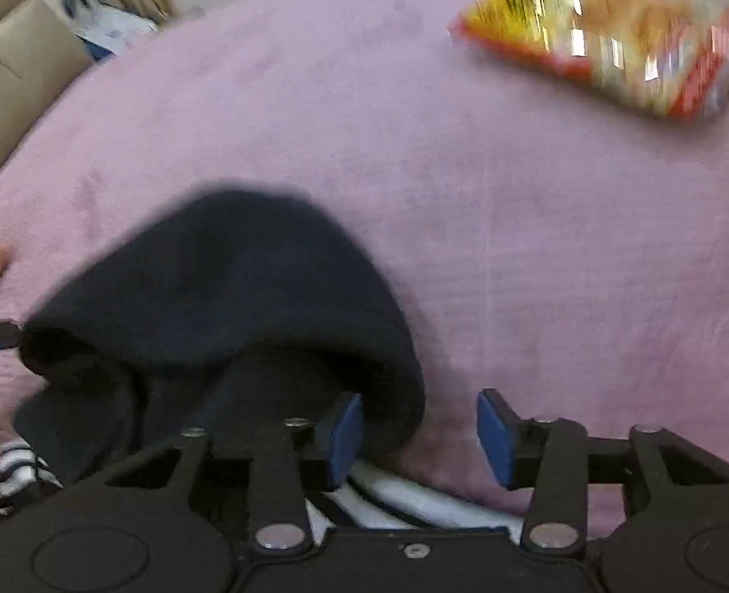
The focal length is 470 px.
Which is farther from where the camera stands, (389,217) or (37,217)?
(37,217)

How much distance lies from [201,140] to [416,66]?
24.6cm

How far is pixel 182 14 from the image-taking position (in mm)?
1460

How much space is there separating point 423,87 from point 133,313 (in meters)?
0.309

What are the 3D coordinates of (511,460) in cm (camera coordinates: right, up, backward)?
(2.9, -3.4, -8.7)

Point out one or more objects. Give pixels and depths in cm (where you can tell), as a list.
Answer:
- dark navy hooded garment (227,289)
- pink blanket (540,257): 24.8 cm

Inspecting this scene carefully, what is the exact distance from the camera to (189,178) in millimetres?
435

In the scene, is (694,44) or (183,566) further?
(694,44)

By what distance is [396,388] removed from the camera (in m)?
0.179

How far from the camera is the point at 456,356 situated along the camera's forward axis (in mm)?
233

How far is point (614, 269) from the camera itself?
227 millimetres

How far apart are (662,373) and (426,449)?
0.391ft

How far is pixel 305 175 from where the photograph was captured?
0.365 meters

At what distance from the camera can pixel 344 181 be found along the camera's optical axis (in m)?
0.344

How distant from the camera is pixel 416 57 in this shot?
0.429m

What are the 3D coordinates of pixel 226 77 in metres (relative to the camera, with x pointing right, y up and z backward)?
(-0.197, 0.297, -0.572)

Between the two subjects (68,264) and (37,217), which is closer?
(68,264)

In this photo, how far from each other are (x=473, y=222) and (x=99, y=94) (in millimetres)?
948
